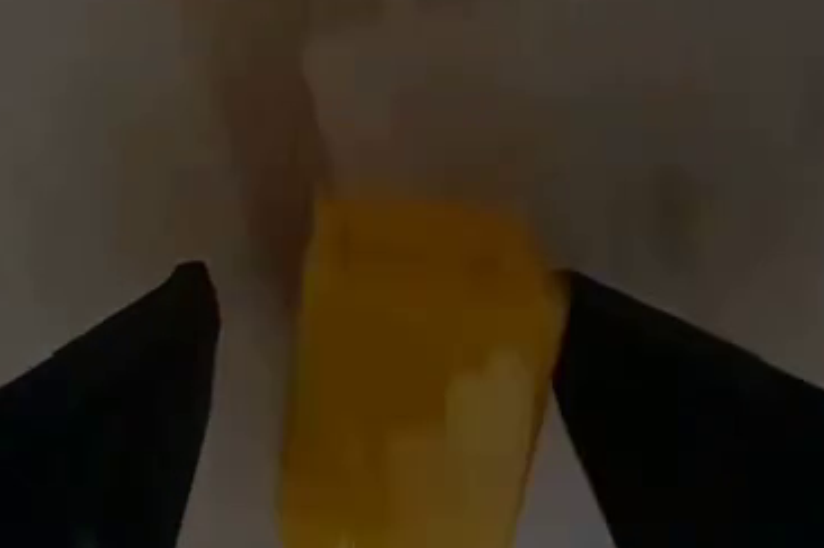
Looking at this frame, how far are the fingertips from the yellow block at <533, 329>? Tell me briefly.
Answer: About 2.8 cm.
